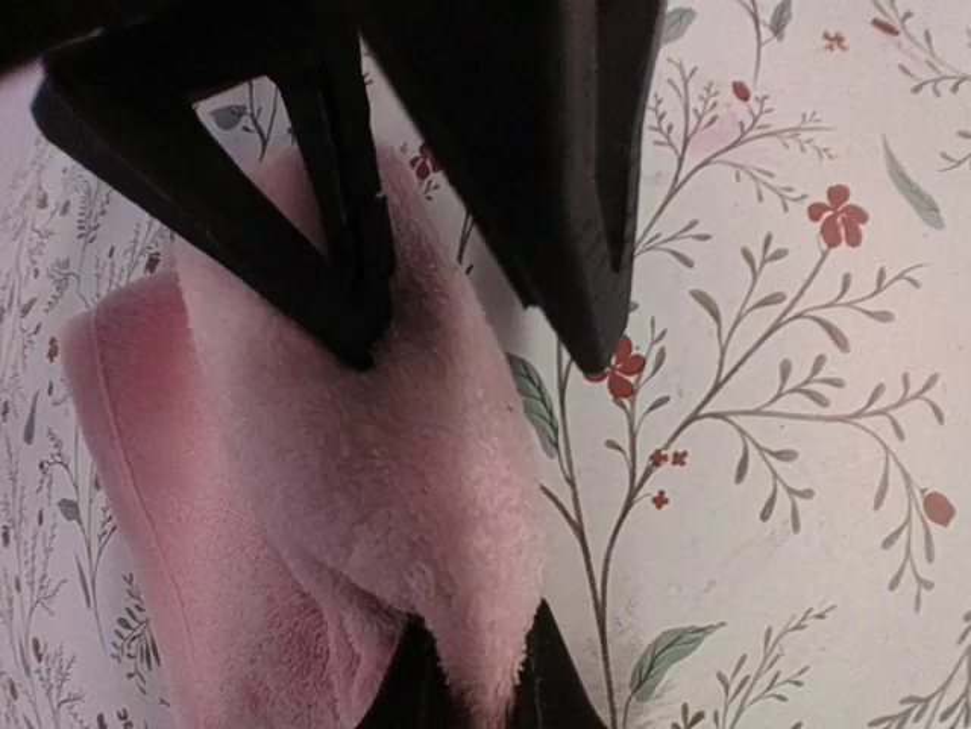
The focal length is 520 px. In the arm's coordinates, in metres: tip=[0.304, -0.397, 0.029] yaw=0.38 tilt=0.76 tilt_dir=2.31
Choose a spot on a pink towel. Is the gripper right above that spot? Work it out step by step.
Pink towel: at (440, 515)
Where the gripper would land: (482, 619)
Error right in the image ≈ -0.002 m
Error up in the image ≈ 0.022 m
Image right, in the arm's axes = (cos(yaw), sin(yaw)) = (cos(0.38), sin(0.38)) = (0.929, 0.371)
Image up, in the arm's axes = (-sin(yaw), cos(yaw)) = (-0.371, 0.929)
Move = error right · image right + error up · image up = -0.002 · (0.929, 0.371) + 0.022 · (-0.371, 0.929) = (-0.010, 0.020) m
Target = tip + move = (0.304, -0.397) + (-0.010, 0.020) = (0.294, -0.377) m
Length of the move = √((-0.010)² + 0.020²) = 0.022 m
Lined up (within 0.02 m)? 0.022 ≥ 0.02, so no
